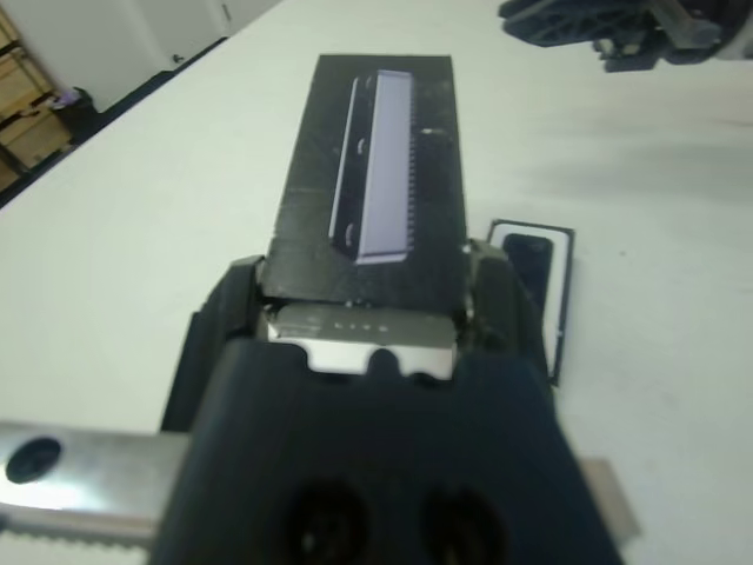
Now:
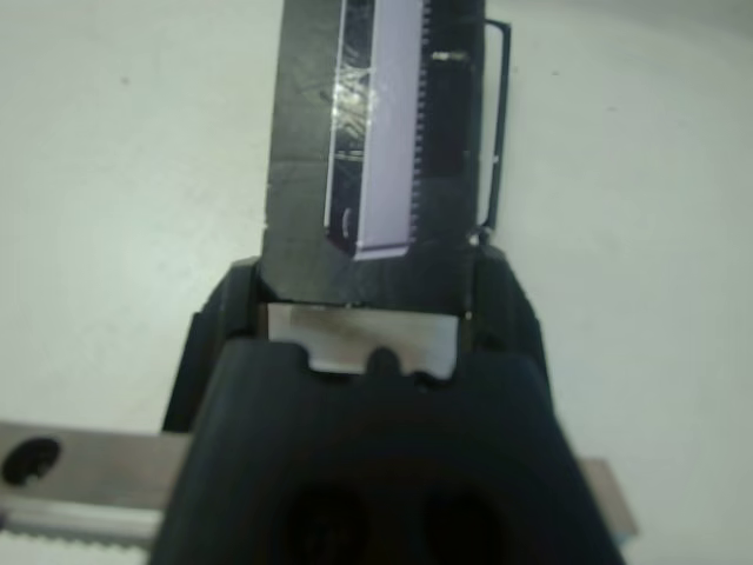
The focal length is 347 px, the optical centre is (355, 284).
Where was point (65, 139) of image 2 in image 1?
hidden
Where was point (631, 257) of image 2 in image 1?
[696, 402]
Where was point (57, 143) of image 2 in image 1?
hidden
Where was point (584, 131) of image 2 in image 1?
[655, 293]
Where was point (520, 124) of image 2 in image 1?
[597, 287]
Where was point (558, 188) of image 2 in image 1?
[629, 341]
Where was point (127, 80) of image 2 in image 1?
hidden
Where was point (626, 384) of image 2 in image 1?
[684, 509]
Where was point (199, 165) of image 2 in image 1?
hidden
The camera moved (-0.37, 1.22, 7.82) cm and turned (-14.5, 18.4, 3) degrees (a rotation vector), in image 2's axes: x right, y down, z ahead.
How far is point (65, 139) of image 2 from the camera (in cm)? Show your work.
In image 1: hidden, so can't triangulate
Depth ≈ 14.0 cm
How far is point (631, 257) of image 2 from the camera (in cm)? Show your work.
In image 1: (696, 402)
Lens distortion: too large to triangulate
Depth ≈ 13.5 cm
